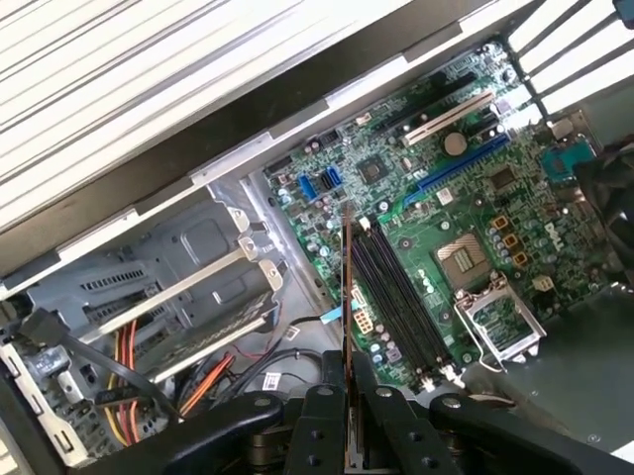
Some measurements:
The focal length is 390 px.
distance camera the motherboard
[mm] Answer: 347mm.
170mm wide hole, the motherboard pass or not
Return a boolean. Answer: False
